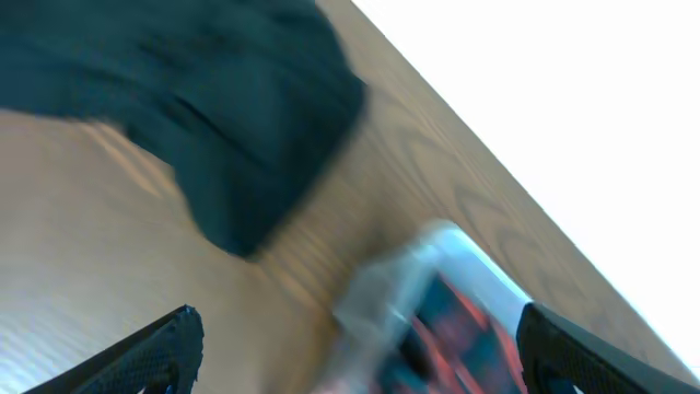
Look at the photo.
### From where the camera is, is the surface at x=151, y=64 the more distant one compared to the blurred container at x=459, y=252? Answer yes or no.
No

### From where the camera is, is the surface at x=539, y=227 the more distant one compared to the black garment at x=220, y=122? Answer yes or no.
Yes

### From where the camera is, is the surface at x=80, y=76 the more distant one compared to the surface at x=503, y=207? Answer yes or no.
No

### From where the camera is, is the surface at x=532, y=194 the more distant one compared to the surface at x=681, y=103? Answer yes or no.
Yes

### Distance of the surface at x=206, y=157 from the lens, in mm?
290 millimeters

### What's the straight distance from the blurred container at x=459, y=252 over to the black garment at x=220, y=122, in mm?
238 millimeters

